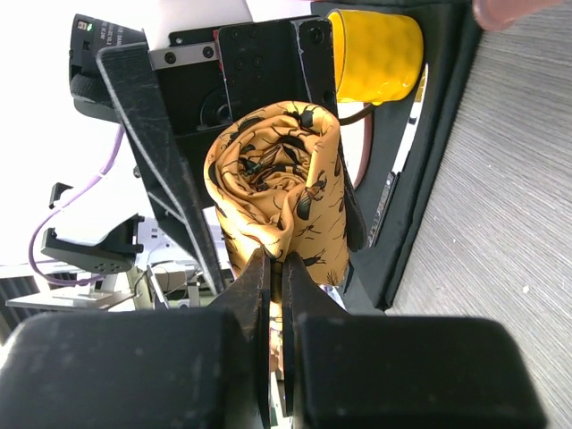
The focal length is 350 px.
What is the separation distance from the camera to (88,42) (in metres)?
0.219

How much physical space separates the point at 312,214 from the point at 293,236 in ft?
0.039

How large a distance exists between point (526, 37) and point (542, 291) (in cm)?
17.2

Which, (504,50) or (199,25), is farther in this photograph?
(504,50)

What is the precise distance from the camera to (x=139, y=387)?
0.030 metres

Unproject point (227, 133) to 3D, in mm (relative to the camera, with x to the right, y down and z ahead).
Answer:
(-27, -36, 158)

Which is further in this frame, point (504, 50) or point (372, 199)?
point (372, 199)

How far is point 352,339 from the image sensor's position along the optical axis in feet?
0.120

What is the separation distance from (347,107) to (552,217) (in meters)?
0.300

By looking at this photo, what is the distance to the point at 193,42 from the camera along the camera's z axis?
185 mm

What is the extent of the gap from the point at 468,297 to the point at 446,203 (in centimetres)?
8.6

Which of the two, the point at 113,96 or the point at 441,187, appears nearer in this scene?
the point at 113,96

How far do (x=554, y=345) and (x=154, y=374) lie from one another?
11.01 inches

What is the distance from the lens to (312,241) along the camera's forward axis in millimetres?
149

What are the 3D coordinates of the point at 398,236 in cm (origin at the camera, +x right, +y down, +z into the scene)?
(12.4, 2.5, 39.1)

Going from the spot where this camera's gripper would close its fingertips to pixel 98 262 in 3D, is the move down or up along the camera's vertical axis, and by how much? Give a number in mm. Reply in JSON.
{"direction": "down", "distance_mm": 46}

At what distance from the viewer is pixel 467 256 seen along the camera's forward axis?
302mm

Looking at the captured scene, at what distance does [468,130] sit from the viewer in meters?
0.292

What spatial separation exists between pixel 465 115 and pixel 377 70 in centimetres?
9.0

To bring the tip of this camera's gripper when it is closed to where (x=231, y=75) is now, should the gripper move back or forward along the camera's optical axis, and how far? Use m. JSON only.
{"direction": "forward", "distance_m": 0.034}

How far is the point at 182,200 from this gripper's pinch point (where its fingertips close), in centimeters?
5.2

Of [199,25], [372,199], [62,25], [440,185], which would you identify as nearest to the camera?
[199,25]

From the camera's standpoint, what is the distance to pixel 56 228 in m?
0.411

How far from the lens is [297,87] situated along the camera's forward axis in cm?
19.2

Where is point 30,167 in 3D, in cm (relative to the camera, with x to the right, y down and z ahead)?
(-56.3, -10.2, 76.0)

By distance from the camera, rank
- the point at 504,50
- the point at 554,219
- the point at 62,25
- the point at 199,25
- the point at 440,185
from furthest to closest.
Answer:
the point at 62,25, the point at 440,185, the point at 504,50, the point at 554,219, the point at 199,25

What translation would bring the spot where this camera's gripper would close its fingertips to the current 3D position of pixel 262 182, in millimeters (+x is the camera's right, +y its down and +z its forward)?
(-8, -32, 3)
